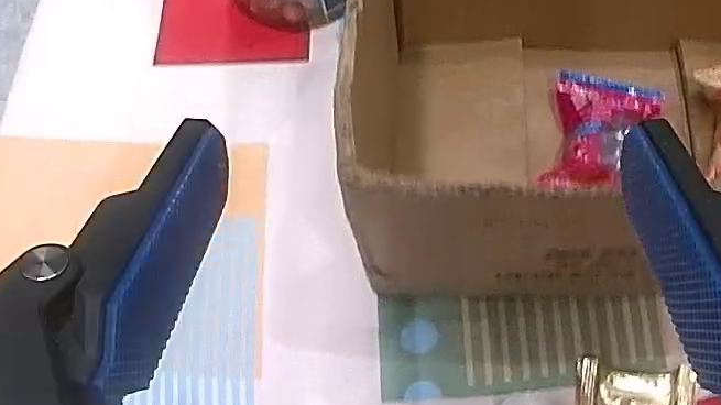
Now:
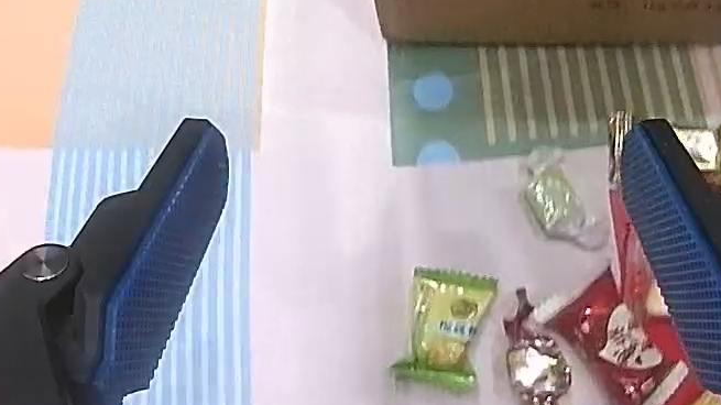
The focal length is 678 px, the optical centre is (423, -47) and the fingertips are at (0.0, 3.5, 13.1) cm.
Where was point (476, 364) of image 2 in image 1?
out of view
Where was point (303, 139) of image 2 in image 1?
[300, 371]
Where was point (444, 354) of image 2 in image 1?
out of view
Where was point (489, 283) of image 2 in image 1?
out of view
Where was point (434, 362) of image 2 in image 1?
out of view
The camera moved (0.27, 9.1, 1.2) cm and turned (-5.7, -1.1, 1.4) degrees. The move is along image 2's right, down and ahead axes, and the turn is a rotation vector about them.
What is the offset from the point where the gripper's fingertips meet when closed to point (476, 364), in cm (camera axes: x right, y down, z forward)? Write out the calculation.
In image 1: out of view, so can't triangulate
Estimated depth ≈ 21.8 cm
Right of the camera ≈ 2.0 cm
Down from the camera ≈ 15.3 cm
Offset = (right, down, depth) - fingertips = (2.0, 15.3, 21.8) - (0.0, 3.5, 13.1) = (2.0, 11.8, 8.7) cm
Would the fingertips close on that exact spot? no
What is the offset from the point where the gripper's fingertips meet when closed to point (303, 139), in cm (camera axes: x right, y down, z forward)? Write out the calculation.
In image 1: (300, 371)
Lens distortion: too large to triangulate
Estimated depth ≈ 27.4 cm
Right of the camera ≈ -5.1 cm
Down from the camera ≈ 7.8 cm
Offset = (right, down, depth) - fingertips = (-5.1, 7.8, 27.4) - (0.0, 3.5, 13.1) = (-5.1, 4.3, 14.3) cm
Would the fingertips close on that exact spot? no
